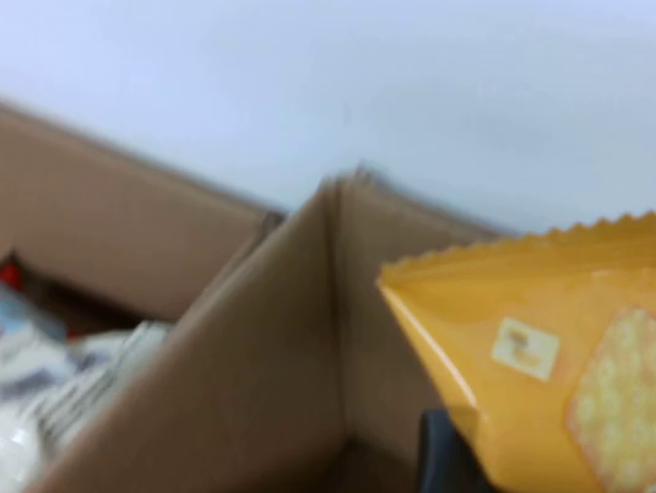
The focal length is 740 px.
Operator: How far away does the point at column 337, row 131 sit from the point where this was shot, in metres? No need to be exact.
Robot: The depth is 0.24 m.
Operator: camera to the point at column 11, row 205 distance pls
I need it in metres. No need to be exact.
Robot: Estimated at 0.38 m.
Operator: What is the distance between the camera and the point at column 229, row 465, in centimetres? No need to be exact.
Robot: The camera is 28 cm from the point at column 229, row 465.
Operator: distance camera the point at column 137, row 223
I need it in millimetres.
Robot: I'd estimate 320 mm.
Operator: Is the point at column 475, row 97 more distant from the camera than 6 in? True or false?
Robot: true
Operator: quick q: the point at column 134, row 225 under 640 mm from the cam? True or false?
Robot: true
